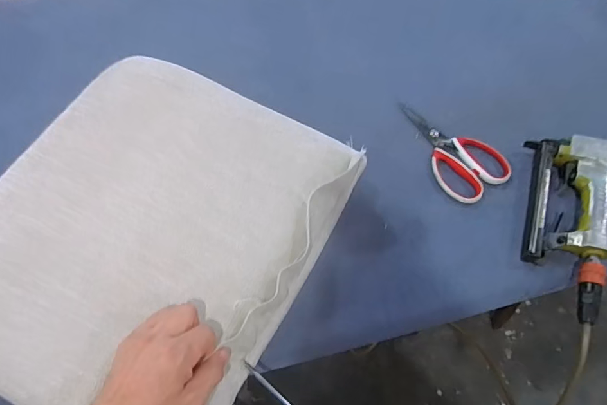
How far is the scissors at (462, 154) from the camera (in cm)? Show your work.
Edges: (403, 114), (511, 165)
Physical span parallel to the image plane ~ 16.9 cm
Span in the image = sqrt((511 - 403)**2 + (165 - 114)**2) = 119 px
Focal length ~ 410 px
Distance = focal length * physical span / span in the image = 410 * 16.9 / 119 = 58.2 cm
